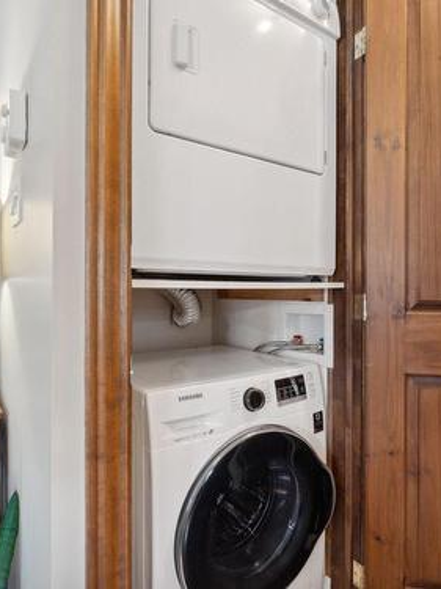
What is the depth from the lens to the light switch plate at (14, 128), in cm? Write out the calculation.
Edges: (14, 89), (14, 157)
Physical size across the line of sight ≈ 17.2 cm
Size in pixels = 157 − 89 = 68 px
Focal length ≈ 390 px
Depth = focal length × physical size ÷ size in pixels = 390 × 17.2 ÷ 68 = 98.6 cm
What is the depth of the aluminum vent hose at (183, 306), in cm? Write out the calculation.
Edges: (182, 288), (182, 328)
Physical size across the line of sight ≈ 16.3 cm
Size in pixels = 328 − 288 = 40 px
Depth = focal length × physical size ÷ size in pixels = 390 × 16.3 ÷ 40 = 158.9 cm
